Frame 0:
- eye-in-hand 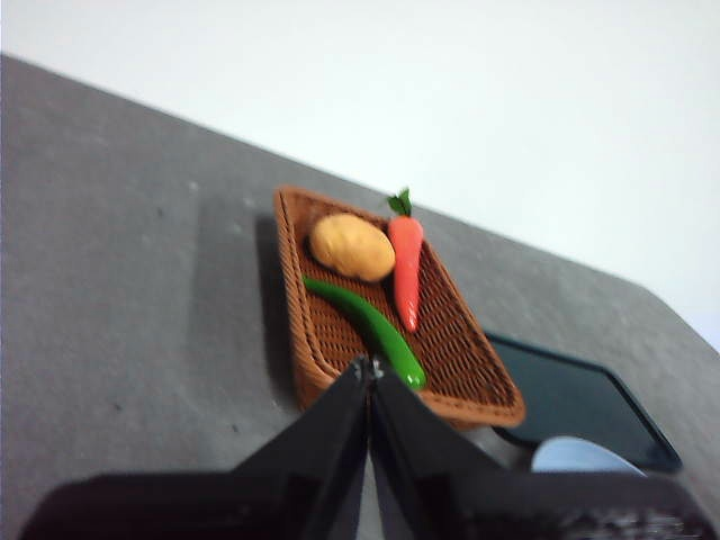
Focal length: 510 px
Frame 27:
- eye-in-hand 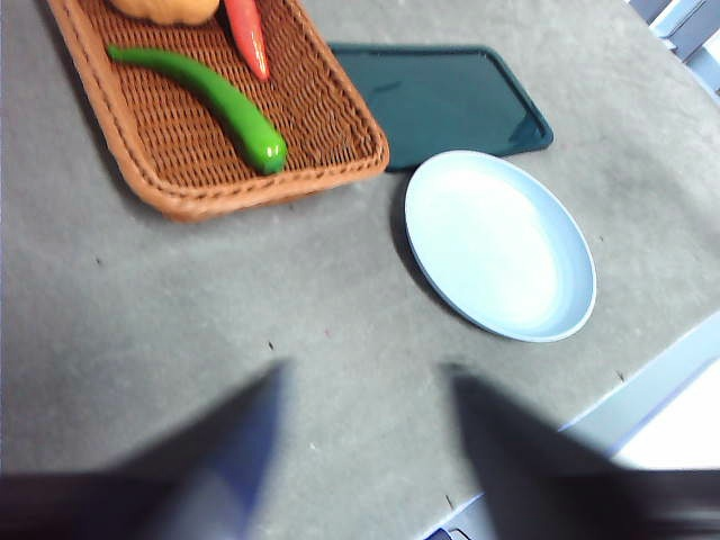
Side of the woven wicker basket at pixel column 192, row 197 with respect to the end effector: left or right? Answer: left
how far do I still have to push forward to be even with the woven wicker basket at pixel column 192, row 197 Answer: 19.8 cm
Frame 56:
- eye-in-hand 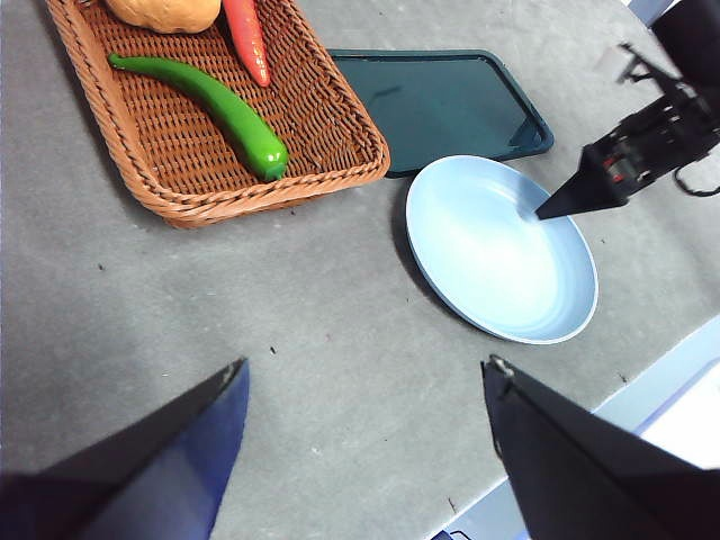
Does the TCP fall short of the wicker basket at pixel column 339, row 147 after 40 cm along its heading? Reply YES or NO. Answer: NO
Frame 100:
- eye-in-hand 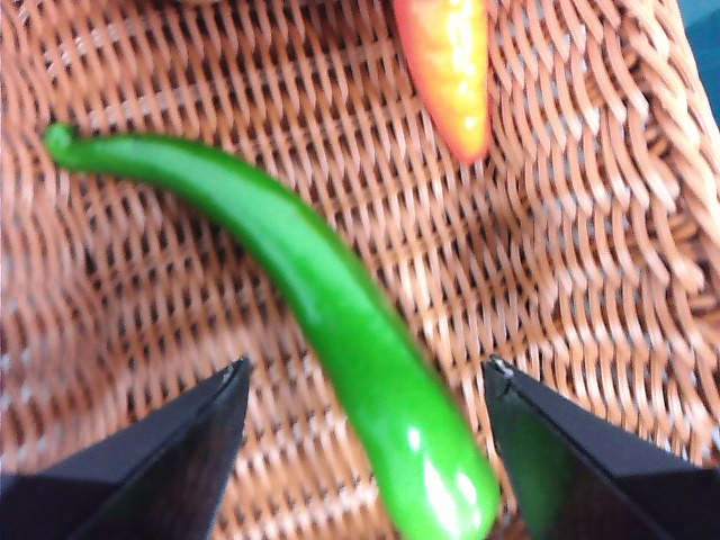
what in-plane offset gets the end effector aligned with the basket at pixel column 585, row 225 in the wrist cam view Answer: right by 6.1 cm; up by 3.2 cm
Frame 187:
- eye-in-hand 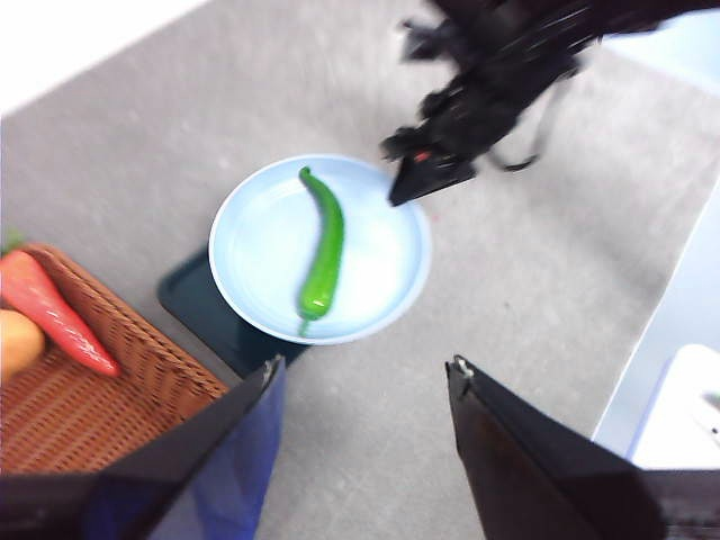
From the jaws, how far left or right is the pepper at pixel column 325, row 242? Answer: left by 3.9 cm
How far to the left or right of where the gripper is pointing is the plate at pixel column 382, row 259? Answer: right by 1.2 cm
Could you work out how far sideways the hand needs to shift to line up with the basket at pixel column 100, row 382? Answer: left by 24.1 cm
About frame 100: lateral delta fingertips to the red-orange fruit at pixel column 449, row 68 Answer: right by 2.2 cm
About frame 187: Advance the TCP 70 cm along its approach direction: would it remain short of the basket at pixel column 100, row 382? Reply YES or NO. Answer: NO
